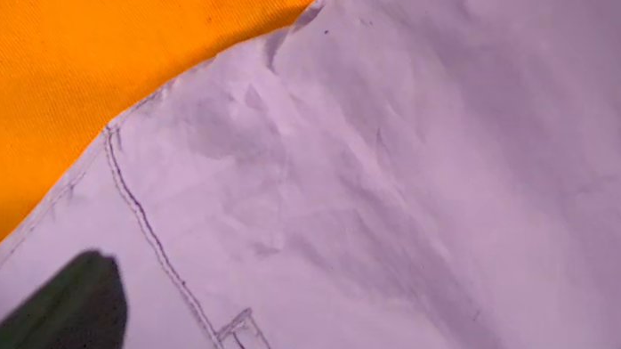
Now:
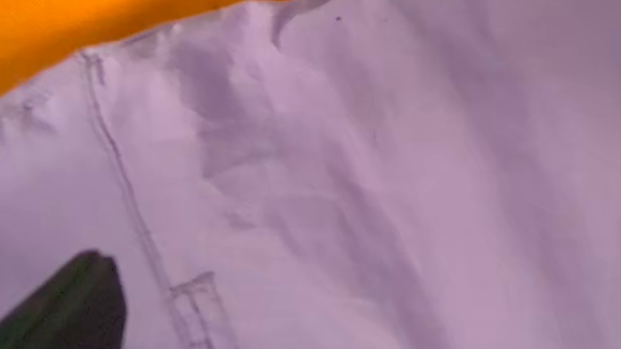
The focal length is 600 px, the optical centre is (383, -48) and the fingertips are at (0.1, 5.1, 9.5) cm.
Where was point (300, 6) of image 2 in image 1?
[290, 29]
